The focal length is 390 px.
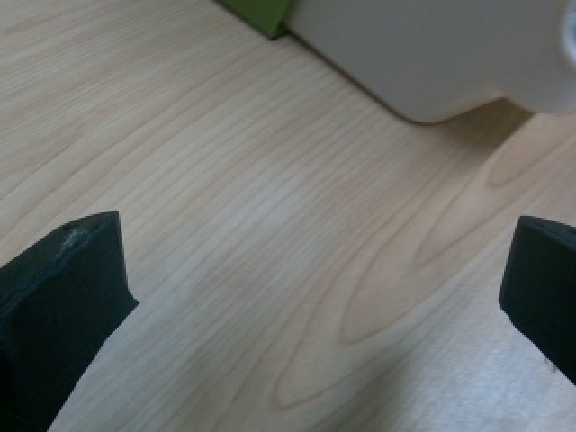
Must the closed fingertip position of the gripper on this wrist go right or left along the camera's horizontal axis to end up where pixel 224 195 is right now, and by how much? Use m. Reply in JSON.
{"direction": "left", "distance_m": 0.031}

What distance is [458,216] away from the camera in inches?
5.91

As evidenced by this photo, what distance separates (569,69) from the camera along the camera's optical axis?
112mm

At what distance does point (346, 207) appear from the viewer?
150mm

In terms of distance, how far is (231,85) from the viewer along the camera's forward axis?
18.2 centimetres

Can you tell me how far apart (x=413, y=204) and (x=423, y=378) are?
0.06 m

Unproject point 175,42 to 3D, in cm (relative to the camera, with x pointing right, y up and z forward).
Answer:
(-5.7, 8.9, 19.7)

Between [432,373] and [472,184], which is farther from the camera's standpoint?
[472,184]

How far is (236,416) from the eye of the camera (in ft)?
0.37

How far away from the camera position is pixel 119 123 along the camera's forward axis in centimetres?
16.8

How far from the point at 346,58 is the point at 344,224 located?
8.1cm

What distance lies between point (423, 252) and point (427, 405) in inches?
1.99

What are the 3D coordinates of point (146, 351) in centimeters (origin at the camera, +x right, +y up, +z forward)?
(-4.4, -4.2, 12.0)

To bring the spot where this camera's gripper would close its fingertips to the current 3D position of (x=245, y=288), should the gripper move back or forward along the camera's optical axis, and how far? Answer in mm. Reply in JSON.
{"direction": "forward", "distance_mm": 18}

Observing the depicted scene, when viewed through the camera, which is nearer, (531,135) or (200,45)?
(531,135)

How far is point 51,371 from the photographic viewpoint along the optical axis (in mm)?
63

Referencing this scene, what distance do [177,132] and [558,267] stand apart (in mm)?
143

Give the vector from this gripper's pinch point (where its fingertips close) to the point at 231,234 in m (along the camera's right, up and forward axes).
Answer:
(-0.027, 0.001, 0.029)

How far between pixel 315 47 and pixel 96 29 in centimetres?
11.5

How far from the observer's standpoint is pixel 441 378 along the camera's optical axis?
0.393ft

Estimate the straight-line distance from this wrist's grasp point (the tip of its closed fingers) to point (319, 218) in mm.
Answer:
35

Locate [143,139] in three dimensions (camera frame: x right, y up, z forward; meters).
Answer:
(-0.061, 0.032, 0.164)

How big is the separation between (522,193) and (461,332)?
0.217 feet

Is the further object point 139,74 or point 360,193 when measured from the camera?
point 139,74

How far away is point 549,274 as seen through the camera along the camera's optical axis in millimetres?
71

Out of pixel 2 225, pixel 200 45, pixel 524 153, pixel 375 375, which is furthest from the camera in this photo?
pixel 200 45

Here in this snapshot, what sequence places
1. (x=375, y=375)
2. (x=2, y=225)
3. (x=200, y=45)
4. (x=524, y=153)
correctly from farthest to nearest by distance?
(x=200, y=45), (x=524, y=153), (x=2, y=225), (x=375, y=375)
